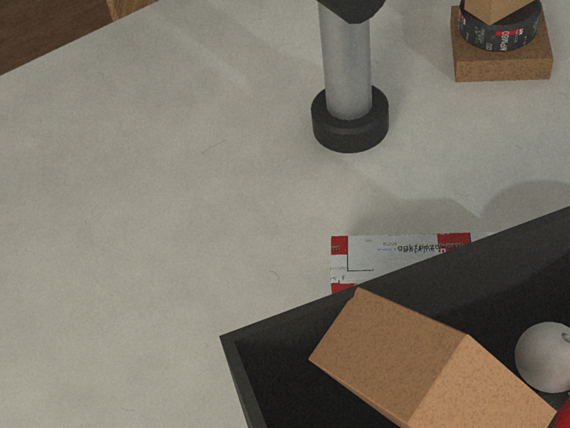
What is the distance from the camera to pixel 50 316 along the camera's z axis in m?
0.75

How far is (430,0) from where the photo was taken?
990 mm

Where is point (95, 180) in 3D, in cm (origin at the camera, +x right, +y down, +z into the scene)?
(-19.8, -3.5, 85.3)

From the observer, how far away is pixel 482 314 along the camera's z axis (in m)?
0.53

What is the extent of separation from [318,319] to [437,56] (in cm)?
53.7

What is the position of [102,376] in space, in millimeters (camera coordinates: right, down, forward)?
(-157, 140, 701)

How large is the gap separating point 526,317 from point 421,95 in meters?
0.38

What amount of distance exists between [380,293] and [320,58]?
0.52 metres

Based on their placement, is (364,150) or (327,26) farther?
(364,150)

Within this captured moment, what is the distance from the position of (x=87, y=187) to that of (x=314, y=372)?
42.6cm

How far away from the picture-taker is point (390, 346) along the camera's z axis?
412 millimetres

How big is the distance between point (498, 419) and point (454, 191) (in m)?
0.42

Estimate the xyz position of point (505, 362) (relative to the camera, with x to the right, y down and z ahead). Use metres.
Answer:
(0.162, 0.109, 0.598)

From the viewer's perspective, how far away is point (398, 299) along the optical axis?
0.48m

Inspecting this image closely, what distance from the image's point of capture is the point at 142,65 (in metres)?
0.97

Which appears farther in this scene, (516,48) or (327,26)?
(516,48)

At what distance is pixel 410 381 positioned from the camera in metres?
0.39

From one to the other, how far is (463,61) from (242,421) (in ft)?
1.48

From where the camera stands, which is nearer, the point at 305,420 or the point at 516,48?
the point at 305,420

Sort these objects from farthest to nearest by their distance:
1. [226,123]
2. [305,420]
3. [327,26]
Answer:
[226,123] > [327,26] > [305,420]

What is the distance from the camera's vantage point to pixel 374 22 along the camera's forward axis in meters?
0.97

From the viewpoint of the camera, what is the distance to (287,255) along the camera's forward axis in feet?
2.51

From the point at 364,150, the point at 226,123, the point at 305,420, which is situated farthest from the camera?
the point at 226,123
